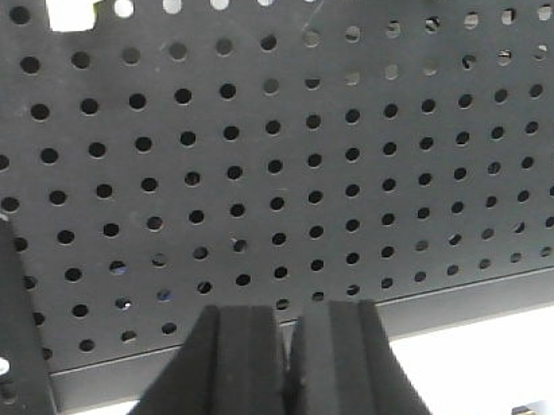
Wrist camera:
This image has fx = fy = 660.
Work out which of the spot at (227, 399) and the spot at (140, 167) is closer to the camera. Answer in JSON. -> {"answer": "spot at (227, 399)"}
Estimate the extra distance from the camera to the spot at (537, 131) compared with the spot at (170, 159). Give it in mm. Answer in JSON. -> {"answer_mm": 36}
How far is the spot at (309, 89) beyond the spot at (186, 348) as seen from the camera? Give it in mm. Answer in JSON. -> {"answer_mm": 146}
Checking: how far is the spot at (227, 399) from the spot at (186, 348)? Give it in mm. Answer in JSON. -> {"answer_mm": 14}
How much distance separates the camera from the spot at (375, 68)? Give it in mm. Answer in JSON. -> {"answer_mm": 245}
